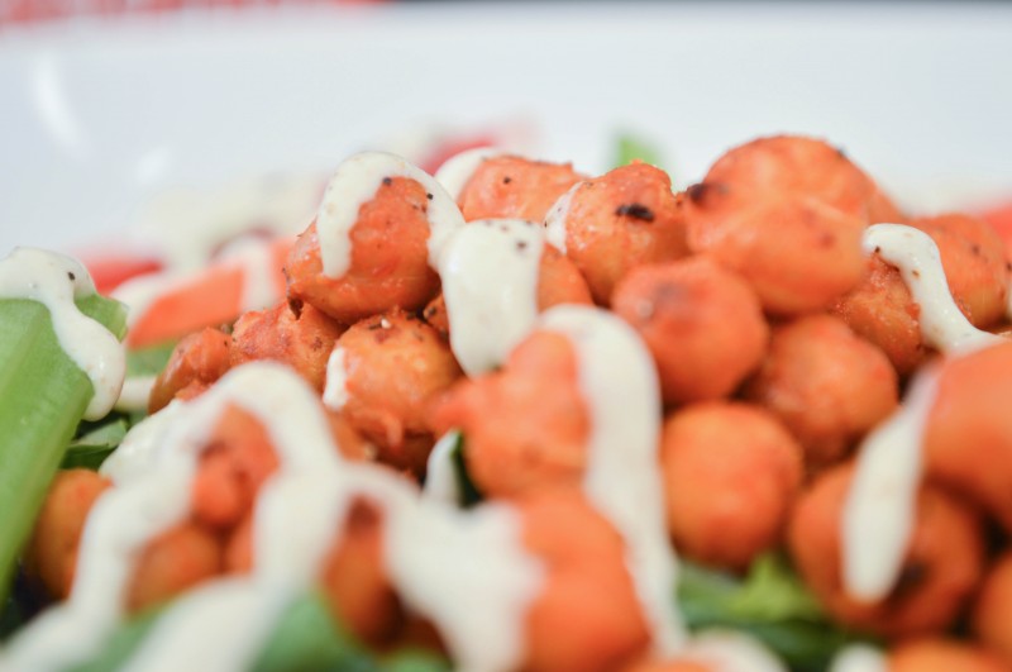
From the lens, the orange chickpea @ [787, 219] is about ten centimetres away.
The direct distance between the orange chickpea @ [787, 219] and the buffalo chickpea @ [921, 570] works out to two centimetres.
Looking through the camera, the buffalo chickpea @ [921, 570] is about nine centimetres away.
